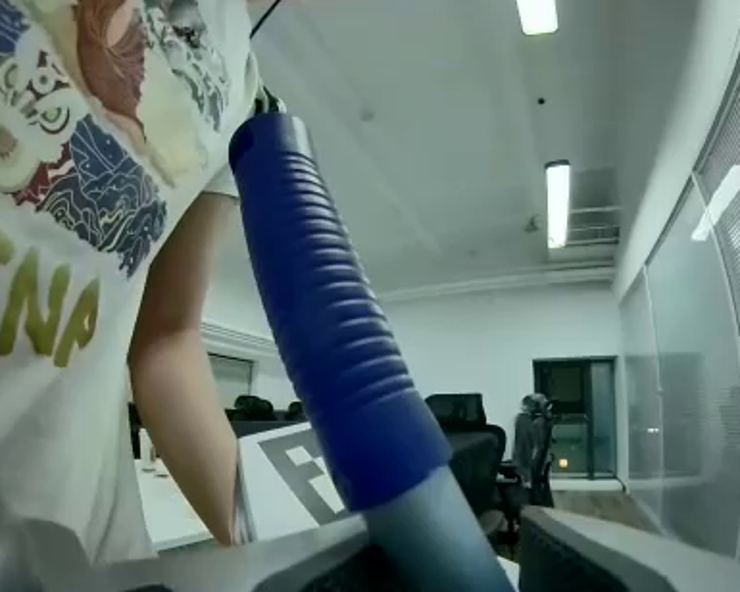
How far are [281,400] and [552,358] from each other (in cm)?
496.2

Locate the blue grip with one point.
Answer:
[325,337]

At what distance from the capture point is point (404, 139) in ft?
10.247

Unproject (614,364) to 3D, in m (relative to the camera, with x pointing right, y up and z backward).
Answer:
(3.470, -0.855, -3.106)

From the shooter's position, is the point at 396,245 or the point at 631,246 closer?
the point at 631,246

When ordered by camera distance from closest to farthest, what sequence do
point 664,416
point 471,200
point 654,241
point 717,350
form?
point 717,350, point 664,416, point 654,241, point 471,200

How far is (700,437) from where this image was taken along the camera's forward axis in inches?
34.59

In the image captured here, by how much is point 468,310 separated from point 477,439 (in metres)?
3.679

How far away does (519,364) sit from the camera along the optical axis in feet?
12.578

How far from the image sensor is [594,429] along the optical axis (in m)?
2.989

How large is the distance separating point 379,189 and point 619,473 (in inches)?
203.75

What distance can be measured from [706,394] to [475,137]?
10.353ft

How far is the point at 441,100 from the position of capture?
2.612 metres

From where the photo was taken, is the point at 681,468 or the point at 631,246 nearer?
the point at 681,468

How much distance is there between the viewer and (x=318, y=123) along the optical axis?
3063 mm

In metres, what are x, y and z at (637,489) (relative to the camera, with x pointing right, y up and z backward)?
(2.863, -2.076, -1.802)

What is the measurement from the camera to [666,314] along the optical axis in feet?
5.253

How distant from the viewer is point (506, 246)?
446.8cm
